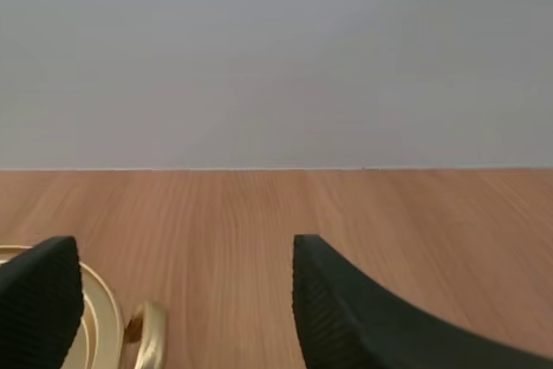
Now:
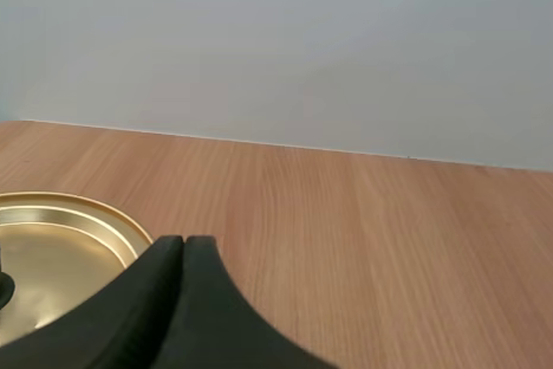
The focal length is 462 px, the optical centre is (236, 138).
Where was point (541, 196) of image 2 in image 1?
[491, 194]
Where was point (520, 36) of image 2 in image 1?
[453, 43]
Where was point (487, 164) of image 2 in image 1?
[438, 167]
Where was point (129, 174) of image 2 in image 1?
[86, 216]
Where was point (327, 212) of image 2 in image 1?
[288, 233]
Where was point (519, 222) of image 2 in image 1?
[472, 222]
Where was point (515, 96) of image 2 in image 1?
[456, 100]
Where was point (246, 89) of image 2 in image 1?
[197, 118]
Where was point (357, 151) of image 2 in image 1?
[313, 168]
